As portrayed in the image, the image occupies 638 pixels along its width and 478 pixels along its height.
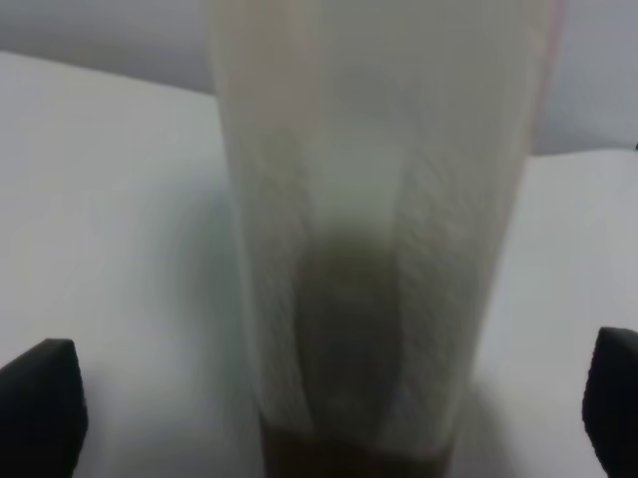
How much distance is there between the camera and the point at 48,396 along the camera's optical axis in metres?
0.104

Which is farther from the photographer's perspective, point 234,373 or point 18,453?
point 234,373

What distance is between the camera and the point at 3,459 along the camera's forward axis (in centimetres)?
9.1

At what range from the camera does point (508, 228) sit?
214mm

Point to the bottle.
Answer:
(379, 199)

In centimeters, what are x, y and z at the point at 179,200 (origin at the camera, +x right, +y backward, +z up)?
(-5.1, -22.0, 1.4)

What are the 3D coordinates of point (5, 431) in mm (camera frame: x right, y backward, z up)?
(-47, -91, -29)

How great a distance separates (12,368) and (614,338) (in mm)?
107

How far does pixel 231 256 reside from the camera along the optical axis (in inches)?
7.74

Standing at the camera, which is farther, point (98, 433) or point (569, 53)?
point (569, 53)

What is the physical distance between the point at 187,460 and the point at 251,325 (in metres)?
0.044

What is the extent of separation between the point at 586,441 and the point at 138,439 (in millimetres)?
108

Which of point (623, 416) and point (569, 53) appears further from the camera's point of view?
point (569, 53)

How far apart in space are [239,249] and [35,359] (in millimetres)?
99

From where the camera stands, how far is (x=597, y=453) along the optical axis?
119mm

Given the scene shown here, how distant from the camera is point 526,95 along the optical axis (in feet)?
0.883

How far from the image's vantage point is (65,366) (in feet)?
0.362

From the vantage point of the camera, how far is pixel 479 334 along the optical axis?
0.572 feet
